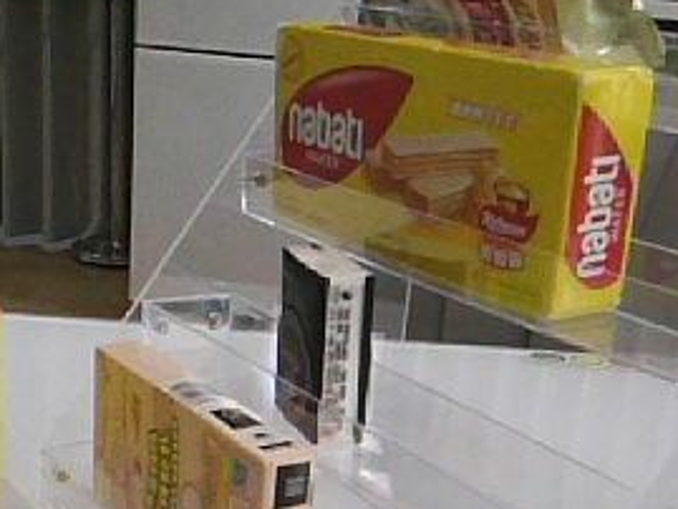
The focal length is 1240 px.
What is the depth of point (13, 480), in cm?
64.3
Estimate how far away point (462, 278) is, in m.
0.497
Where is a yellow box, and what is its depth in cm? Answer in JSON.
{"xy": [475, 167], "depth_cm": 47.9}
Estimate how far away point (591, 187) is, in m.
0.448
